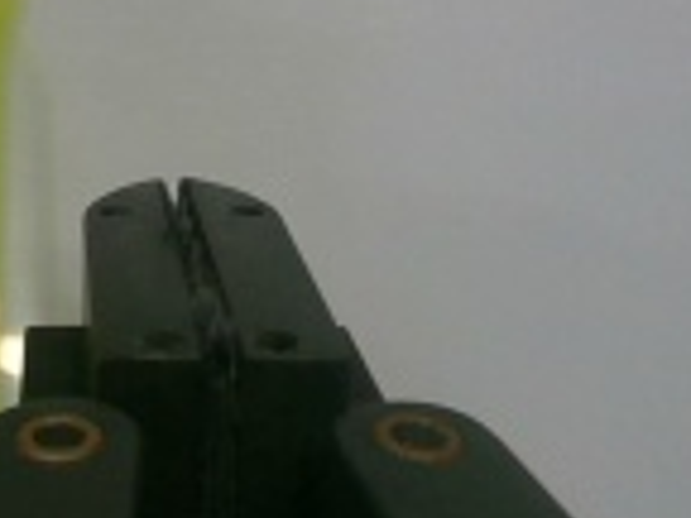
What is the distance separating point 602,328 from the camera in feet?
0.55

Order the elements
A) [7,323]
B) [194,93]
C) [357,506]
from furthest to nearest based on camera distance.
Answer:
[194,93] → [7,323] → [357,506]

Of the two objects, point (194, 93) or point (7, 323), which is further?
point (194, 93)

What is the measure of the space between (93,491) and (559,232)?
11.9 cm

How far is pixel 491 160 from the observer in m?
0.18

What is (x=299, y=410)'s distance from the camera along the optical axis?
0.264ft

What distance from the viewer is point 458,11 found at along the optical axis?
0.19 m

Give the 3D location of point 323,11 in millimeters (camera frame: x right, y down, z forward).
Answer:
(-4, -43, 186)

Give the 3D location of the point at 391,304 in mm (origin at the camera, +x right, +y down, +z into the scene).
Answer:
(6, 7, 166)

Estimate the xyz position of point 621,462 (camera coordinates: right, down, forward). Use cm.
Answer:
(3.7, 2.8, 16.1)

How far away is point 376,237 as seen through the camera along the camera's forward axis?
170 mm

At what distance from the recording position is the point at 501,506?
2.73 inches

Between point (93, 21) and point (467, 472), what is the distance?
5.20 inches

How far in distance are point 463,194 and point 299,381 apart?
0.323 ft

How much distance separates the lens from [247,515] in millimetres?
80

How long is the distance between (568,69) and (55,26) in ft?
0.29

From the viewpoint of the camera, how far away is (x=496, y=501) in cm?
7.0

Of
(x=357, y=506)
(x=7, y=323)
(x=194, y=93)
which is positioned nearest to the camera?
(x=357, y=506)

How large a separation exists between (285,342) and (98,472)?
0.068 ft

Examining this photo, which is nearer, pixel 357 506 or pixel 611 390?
pixel 357 506

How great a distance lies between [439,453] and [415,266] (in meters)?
0.10

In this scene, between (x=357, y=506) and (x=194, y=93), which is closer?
(x=357, y=506)

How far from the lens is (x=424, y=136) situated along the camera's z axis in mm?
178
